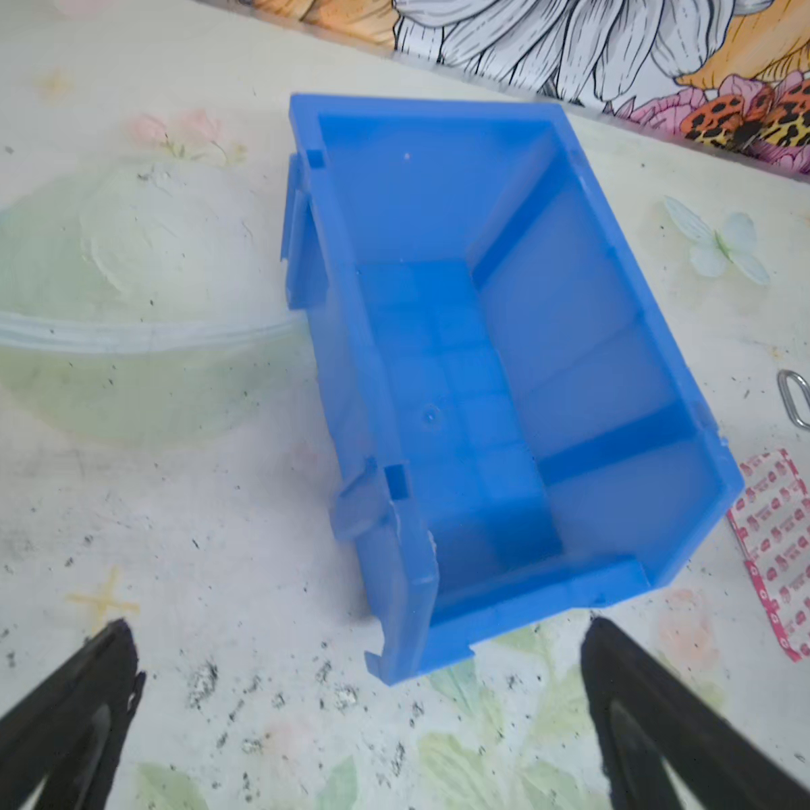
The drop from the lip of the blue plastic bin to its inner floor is 0.109 metres.
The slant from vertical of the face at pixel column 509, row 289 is 2 deg.
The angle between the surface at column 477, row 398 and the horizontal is 2 deg.
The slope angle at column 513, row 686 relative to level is 0 deg.
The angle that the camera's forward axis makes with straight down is 28 deg.
